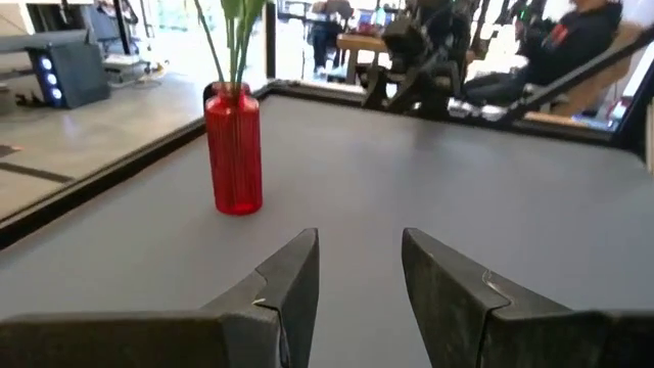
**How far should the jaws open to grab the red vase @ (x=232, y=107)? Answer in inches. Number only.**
1.9

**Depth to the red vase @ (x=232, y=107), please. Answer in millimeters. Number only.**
310

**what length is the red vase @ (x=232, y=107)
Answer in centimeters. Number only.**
13.3

